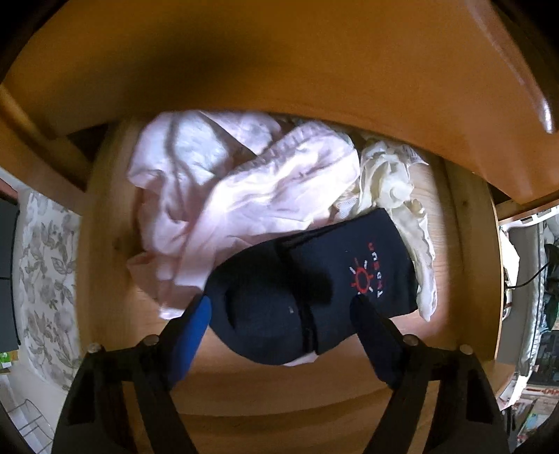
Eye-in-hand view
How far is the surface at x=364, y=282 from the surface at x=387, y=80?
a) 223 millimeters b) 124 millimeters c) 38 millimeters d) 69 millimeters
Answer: b)
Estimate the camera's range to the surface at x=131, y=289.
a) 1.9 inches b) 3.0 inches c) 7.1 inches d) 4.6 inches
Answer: d)
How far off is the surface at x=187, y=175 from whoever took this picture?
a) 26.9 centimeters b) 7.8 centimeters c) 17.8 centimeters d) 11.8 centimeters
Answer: d)
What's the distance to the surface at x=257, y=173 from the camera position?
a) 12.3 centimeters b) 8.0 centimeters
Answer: a)
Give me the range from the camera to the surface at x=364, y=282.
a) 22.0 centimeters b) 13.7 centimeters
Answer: b)
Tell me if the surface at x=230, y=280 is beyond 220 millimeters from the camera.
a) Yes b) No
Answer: b)
